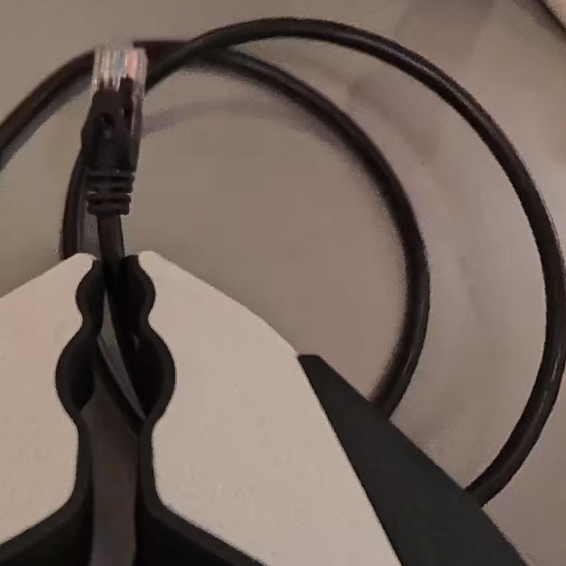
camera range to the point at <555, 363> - 20.6 cm.
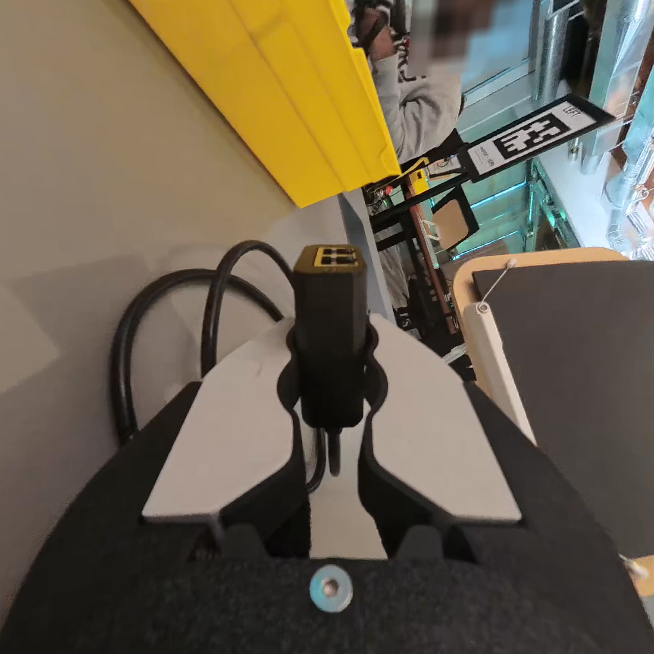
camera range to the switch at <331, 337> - 10.1 cm.
